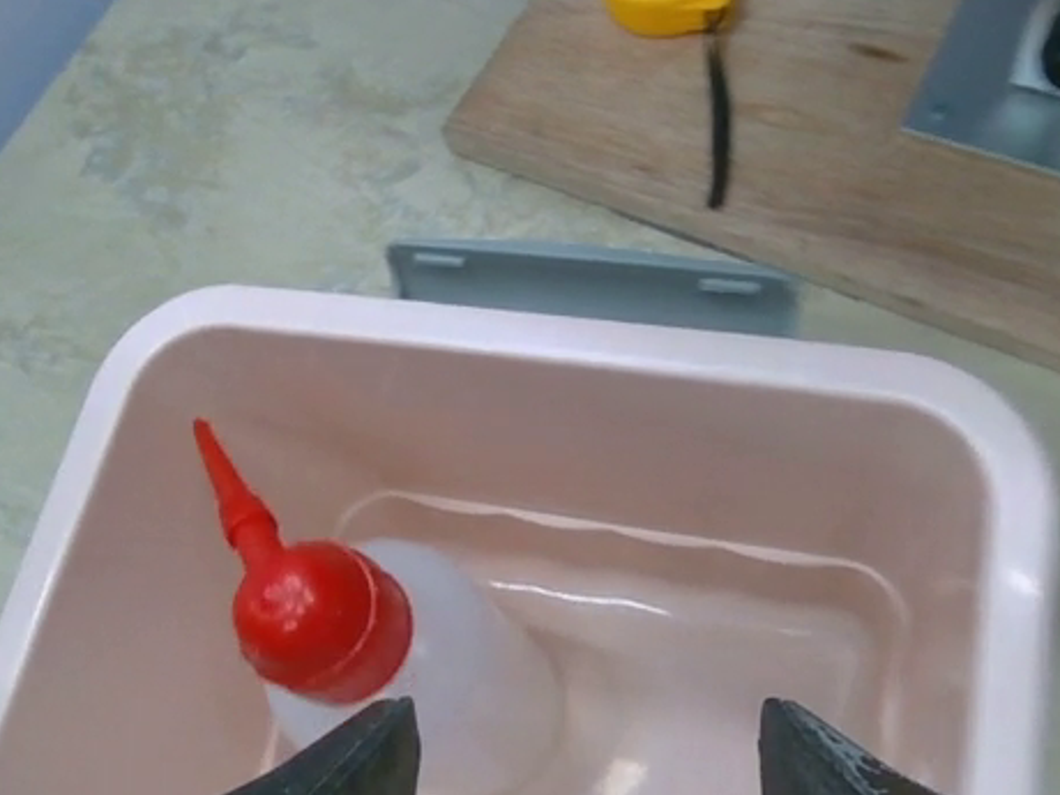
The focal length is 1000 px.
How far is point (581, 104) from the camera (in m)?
0.404
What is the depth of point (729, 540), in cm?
30.3
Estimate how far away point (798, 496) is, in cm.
25.2
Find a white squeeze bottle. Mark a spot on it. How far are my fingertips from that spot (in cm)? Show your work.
Where the fingertips would meet: pixel (584, 722), depth ≈ 14.6 cm
White squeeze bottle: pixel (369, 625), depth ≈ 21.1 cm
Ahead = object depth - fingertip depth = 21.1 - 14.6 = 6.5 cm
Right of the fingertips ≈ -4.6 cm
Down from the fingertips ≈ -0.4 cm
Straight-line distance = √(ahead² + right² + down²) = √(6.5² + (-4.6)² + (-0.4)²) = 8.0 cm
